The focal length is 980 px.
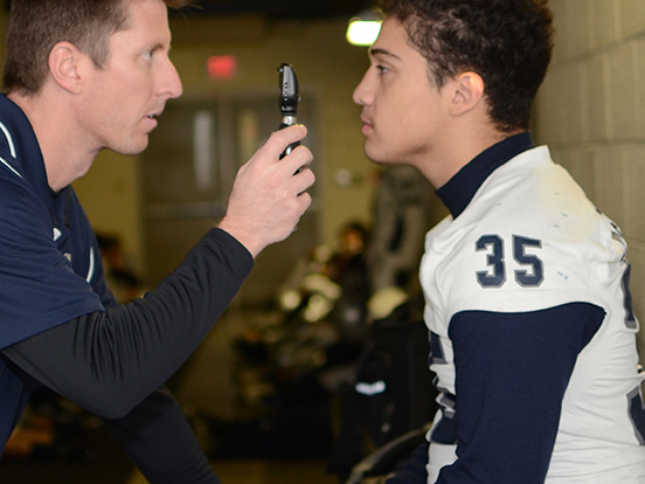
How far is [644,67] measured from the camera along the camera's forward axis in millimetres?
2203

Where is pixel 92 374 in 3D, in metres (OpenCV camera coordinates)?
(-0.29, 0.17, 1.22)

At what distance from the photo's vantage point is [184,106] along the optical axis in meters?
11.5

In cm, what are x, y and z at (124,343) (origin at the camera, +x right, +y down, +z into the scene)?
(-25, 13, 123)

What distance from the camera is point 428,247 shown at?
1.51m

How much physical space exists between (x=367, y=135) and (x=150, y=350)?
62 cm

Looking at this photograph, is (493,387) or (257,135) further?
(257,135)

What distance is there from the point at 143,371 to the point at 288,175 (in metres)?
0.34

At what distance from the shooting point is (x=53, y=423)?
17.1 feet

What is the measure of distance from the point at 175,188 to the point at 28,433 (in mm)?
6644

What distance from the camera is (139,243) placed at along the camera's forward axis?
11457mm

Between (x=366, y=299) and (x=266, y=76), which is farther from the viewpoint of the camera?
(x=266, y=76)

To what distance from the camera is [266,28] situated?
11.2 metres

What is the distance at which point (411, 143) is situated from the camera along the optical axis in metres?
1.62

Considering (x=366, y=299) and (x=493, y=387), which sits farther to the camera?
(x=366, y=299)

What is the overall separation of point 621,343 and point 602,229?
0.51 ft

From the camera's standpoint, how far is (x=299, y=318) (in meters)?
6.82

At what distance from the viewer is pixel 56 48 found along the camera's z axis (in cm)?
148

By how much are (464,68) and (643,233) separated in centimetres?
91

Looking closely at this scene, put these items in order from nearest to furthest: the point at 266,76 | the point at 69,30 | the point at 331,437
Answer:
the point at 69,30, the point at 331,437, the point at 266,76

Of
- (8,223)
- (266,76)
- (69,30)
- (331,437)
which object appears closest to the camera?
(8,223)

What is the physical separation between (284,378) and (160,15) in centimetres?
429

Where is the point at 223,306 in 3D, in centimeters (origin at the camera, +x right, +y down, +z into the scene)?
(-13, 9, 130)
